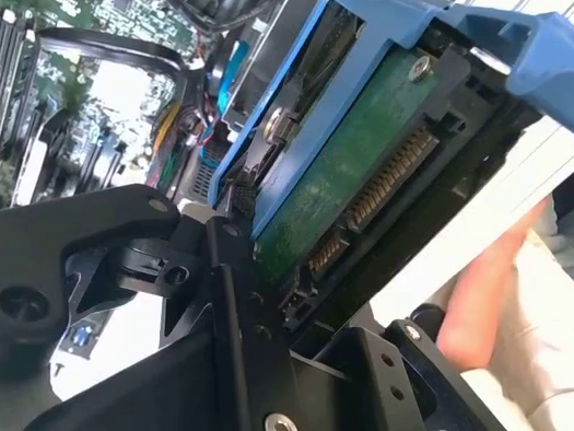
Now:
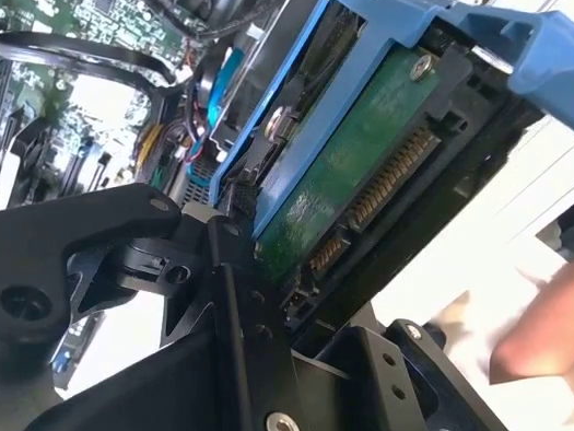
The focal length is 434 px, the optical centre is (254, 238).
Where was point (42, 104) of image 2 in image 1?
[64, 97]
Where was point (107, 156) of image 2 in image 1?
[123, 145]
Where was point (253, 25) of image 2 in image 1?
[257, 19]
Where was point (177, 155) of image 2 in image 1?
[188, 143]
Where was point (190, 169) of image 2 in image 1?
[202, 152]
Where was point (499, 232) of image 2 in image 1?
[491, 213]
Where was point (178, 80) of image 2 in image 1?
[191, 71]
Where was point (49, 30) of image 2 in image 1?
[71, 28]
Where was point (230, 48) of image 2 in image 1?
[237, 41]
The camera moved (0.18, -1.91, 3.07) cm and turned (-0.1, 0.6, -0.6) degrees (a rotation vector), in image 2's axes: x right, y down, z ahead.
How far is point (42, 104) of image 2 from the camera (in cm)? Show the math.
Match in image 1: (64, 97)
Lens distortion: small
With the camera's turn undone = (64, 97) rotated by (0.1, -0.6, 0.6) degrees = (60, 93)
Disparity in x = 60 - 42 = 18 px
Pixels from centre = 60 - 254 = -194 px
Depth = (focal length * move right - pixels from centre * move ahead) / disparity = (434 * 0.18 - (-194) * 3.07) / 18 = (78.12 - (-595.58)) / 18 = 673.7 / 18 = 37.4 cm
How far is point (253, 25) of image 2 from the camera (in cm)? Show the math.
Match in image 1: (257, 19)
Lens distortion: small
With the camera's turn undone = (257, 19) rotated by (0.1, -0.6, 0.6) degrees = (255, 18)
Disparity in y = 18 - 25 = -7 px, too small to triangulate
Estimated depth ≈ 25.9 cm
